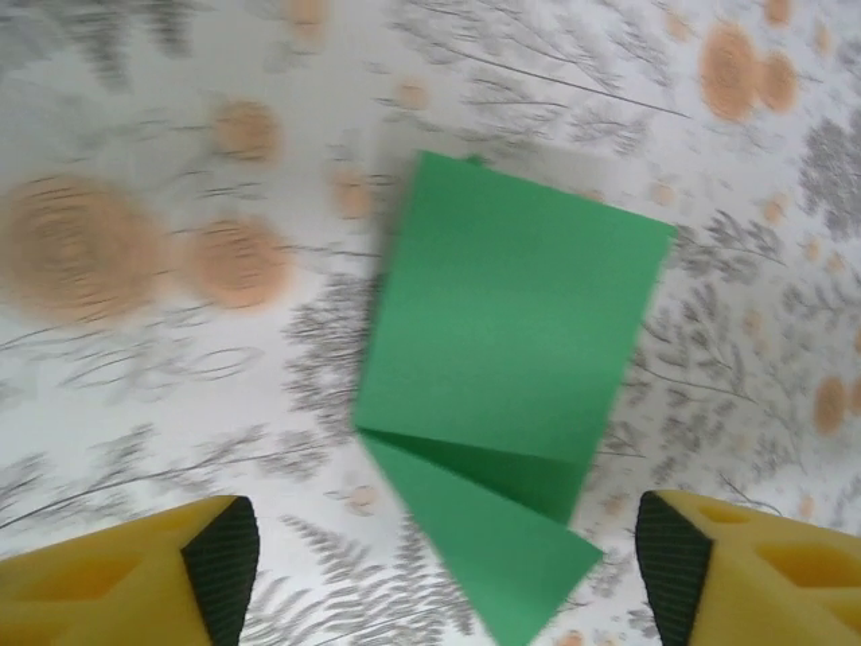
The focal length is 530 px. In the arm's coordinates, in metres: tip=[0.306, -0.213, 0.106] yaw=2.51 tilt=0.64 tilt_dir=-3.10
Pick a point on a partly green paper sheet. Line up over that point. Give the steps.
Partly green paper sheet: pixel (515, 299)
Going straight down, the gripper lands at: (305, 412)
Error right in the picture ≈ 0.066 m
Error up in the picture ≈ 0.036 m
Picture right, in the arm's axes = (cos(yaw), sin(yaw)) = (cos(2.51), sin(2.51)) = (-0.807, 0.590)
Picture up, in the arm's axes = (-sin(yaw), cos(yaw)) = (-0.590, -0.807)
Move = error right * picture right + error up * picture up = 0.066 * (-0.807, 0.590) + 0.036 * (-0.590, -0.807) = (-0.075, 0.010) m
New position = tip + move = (0.306, -0.213) + (-0.075, 0.010) = (0.231, -0.203) m
Distance to move = sqrt((-0.075)^2 + 0.010^2) = 0.076 m
Lined up to begin with (within 0.02 m)? 0.076 >= 0.02, so no
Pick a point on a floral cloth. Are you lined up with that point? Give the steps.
Floral cloth: pixel (207, 155)
Going straight down, the gripper lands at: (305, 412)
Error right in the picture ≈ -0.027 m
Error up in the picture ≈ 0.081 m
Picture right, in the arm's axes = (cos(yaw), sin(yaw)) = (cos(2.51), sin(2.51)) = (-0.807, 0.590)
Picture up, in the arm's axes = (-sin(yaw), cos(yaw)) = (-0.590, -0.807)
Move = error right * picture right + error up * picture up = -0.027 * (-0.807, 0.590) + 0.081 * (-0.590, -0.807) = (-0.026, -0.081) m
New position = tip + move = (0.306, -0.213) + (-0.026, -0.081) = (0.280, -0.294) m
Distance to move = sqrt((-0.026)^2 + (-0.081)^2) = 0.085 m
Lined up (within 0.02 m)? 0.085 >= 0.02, so no
